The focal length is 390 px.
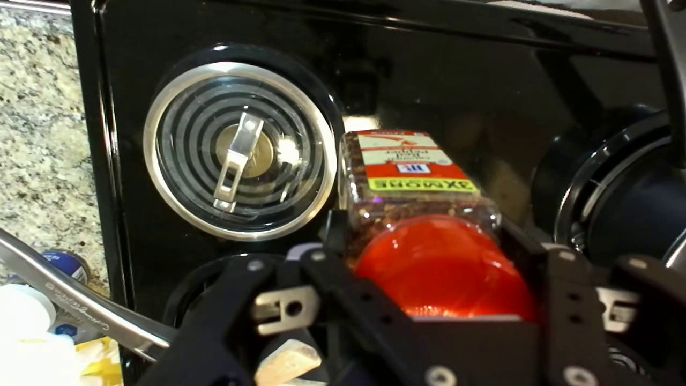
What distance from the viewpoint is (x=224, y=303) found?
9.9cm

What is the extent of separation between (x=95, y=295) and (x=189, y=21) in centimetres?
23.7

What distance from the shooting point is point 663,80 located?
0.922 feet

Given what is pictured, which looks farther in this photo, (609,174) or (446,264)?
(609,174)

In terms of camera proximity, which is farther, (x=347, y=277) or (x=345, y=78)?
(x=345, y=78)

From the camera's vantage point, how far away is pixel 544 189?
0.416 m

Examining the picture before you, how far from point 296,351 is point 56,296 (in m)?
0.202

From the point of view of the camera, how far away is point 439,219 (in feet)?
0.449

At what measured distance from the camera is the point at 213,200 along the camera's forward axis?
387 mm

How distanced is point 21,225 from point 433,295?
532 mm

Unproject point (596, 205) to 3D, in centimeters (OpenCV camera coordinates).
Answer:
(26.1, 1.2, 41.0)

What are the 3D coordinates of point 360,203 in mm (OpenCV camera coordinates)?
(6, 4, 145)

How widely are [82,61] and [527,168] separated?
426mm

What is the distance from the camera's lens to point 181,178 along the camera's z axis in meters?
0.377

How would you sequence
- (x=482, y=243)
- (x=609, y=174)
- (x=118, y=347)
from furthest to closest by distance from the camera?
(x=118, y=347) > (x=609, y=174) > (x=482, y=243)

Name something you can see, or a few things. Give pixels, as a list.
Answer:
- glass lid [241,156]

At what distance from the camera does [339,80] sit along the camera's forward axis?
35.6 centimetres

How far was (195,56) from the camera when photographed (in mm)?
337
